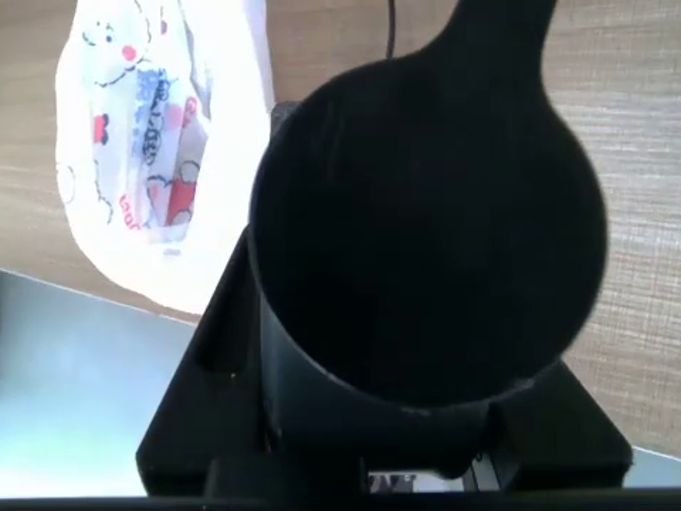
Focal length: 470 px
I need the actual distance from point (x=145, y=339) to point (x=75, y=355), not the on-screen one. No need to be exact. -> approx. 0.3 m
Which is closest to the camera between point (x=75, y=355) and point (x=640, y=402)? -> point (x=640, y=402)
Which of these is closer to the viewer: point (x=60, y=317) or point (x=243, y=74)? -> point (x=243, y=74)
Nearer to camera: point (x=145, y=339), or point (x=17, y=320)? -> point (x=145, y=339)
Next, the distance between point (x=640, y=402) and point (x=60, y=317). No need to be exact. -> approx. 1.7 m
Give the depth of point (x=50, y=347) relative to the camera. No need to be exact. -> approx. 1.5 m
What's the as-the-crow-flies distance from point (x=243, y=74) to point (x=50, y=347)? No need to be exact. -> approx. 1.6 m
